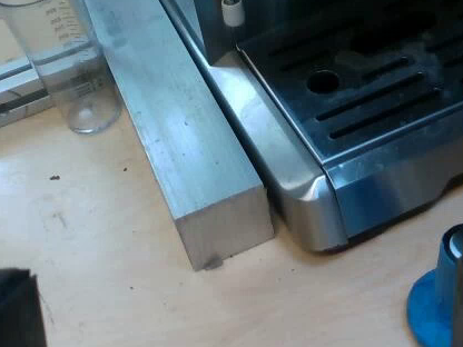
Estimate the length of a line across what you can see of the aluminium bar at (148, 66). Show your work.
True size: about 4.9 cm
Endpoints: (116, 80), (187, 50)
Size in the image = sqrt((187 - 116)^2 + (80 - 50)^2) = 77 px
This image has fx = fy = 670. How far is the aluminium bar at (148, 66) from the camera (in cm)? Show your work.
Distance from the camera = focal length * true size / size in the image = 670 * 4.9 / 77 = 42.6 cm
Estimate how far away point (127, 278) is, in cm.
39.0
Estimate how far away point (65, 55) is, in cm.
42.2
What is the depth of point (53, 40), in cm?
41.0
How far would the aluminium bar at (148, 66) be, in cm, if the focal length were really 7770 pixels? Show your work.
Distance from the camera = focal length * true size / size in the image = 7770 * 4.9 / 77 = 494.5 cm
